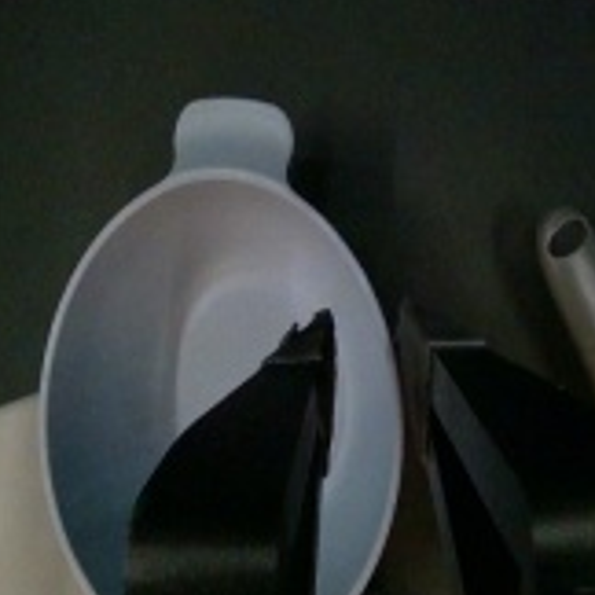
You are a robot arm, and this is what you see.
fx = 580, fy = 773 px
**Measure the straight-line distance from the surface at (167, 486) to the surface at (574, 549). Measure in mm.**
They're about 52 mm apart.

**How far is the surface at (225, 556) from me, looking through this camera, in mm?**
The depth is 72 mm.

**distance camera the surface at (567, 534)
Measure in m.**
About 0.070 m from the camera.

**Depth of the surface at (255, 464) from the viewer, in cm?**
8.2 cm from the camera.

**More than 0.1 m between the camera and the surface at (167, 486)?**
no

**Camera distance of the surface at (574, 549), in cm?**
6.9 cm or so.

